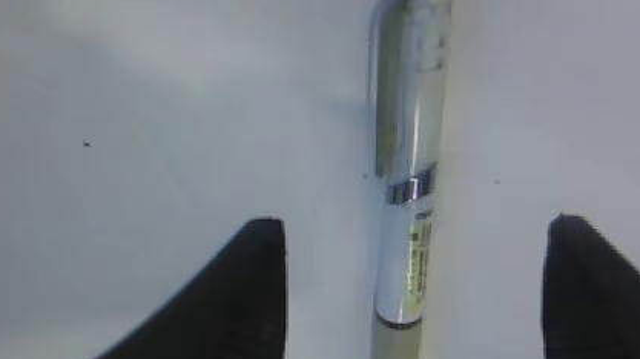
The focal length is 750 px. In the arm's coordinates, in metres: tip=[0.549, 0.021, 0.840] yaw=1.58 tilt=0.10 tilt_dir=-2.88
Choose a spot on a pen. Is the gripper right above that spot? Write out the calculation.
Pen: at (409, 207)
Spot straight below the gripper: (419, 151)
Offset right in the image ≈ -0.003 m
Offset up in the image ≈ -0.014 m
Image right, in the arm's axes = (cos(yaw), sin(yaw)) = (cos(1.58), sin(1.58)) = (-0.009, 1.000)
Image up, in the arm's axes = (-sin(yaw), cos(yaw)) = (-1.000, -0.009)
Move = offset right × image right + offset up × image up = -0.003 × (-0.009, 1.000) + (-0.014) × (-1.000, -0.009) = (0.014, -0.003) m
Goal = tip + move = (0.549, 0.021) + (0.014, -0.003) = (0.563, 0.018) m
Length of the move = √(0.014² + (-0.003)²) = 0.014 m
Lined up (within 0.02 m)? 0.014 < 0.02, so yes
